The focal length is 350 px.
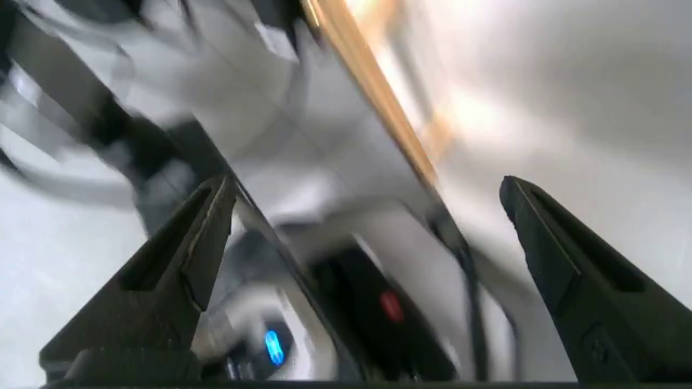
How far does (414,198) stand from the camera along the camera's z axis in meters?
0.856

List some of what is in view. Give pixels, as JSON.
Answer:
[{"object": "gold handle", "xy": [368, 75]}]

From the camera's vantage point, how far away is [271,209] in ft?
3.211
